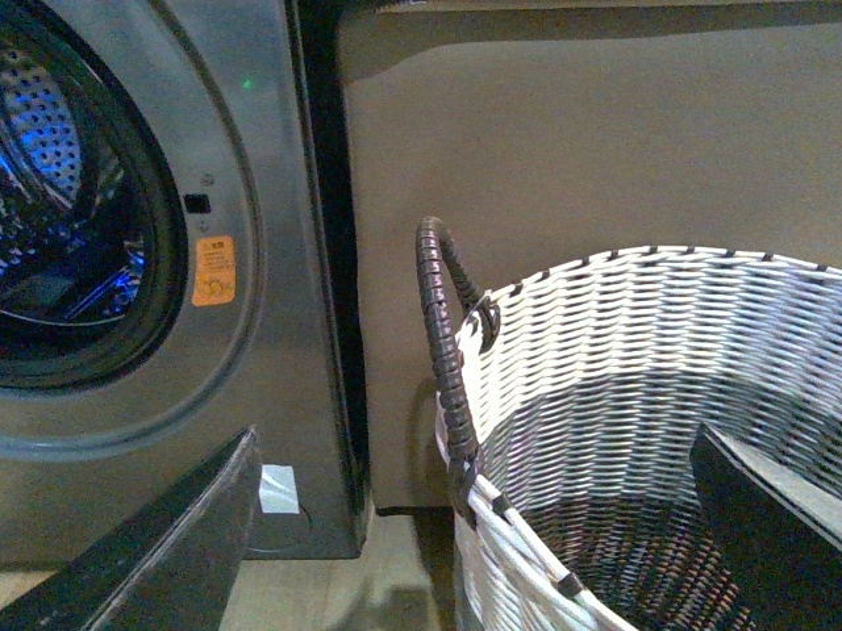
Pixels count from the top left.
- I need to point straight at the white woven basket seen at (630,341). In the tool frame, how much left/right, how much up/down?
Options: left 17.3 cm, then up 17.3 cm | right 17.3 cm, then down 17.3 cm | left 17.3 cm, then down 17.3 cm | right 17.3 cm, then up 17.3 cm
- right 17.3 cm, then down 17.3 cm
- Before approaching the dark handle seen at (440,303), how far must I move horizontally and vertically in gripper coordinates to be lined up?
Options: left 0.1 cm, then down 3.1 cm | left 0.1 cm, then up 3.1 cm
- left 0.1 cm, then down 3.1 cm
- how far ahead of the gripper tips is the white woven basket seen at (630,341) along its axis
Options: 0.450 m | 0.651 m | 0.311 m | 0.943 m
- 0.311 m
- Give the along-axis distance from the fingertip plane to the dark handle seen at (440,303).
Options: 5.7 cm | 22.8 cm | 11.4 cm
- 11.4 cm
